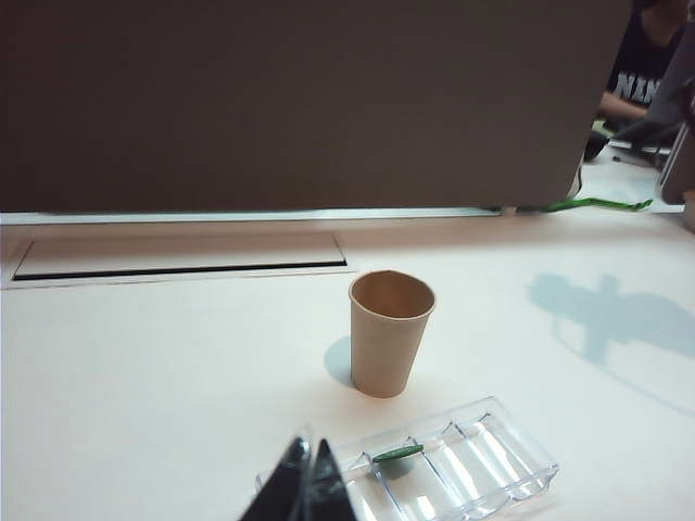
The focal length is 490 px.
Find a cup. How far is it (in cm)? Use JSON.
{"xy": [391, 330], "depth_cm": 38.1}
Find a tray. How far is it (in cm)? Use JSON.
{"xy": [455, 467], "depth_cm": 37.1}
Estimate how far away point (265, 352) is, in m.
0.464
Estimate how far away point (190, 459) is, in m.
0.354
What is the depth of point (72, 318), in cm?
47.7
